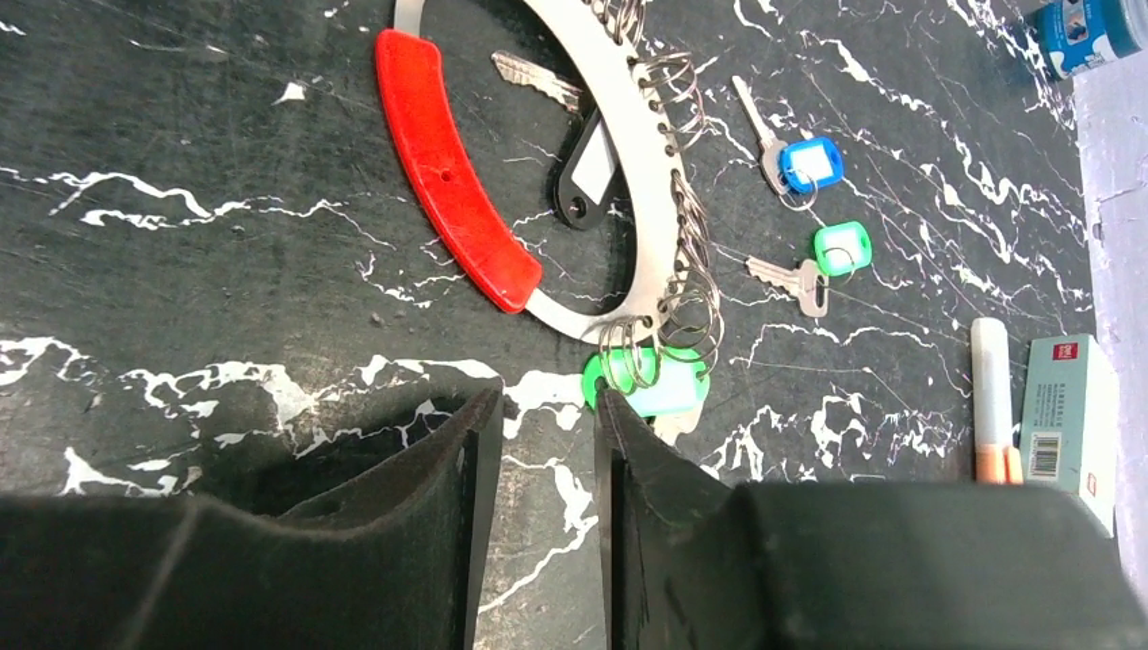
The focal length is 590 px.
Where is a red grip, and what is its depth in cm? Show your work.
Position in the image: (492, 256)
Edge pixels: (384, 32), (517, 312)
Size in pixels = sqrt((517 - 384)^2 + (312 - 32)^2) = 310 px
Real size: about 8.1 cm
Distance = focal length * real size / size in pixels = 590 * 8.1 / 310 = 15.4 cm
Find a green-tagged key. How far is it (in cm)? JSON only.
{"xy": [680, 392], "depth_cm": 19.3}
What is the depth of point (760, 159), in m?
0.245
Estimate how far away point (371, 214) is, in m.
0.150
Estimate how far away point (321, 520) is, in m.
0.066
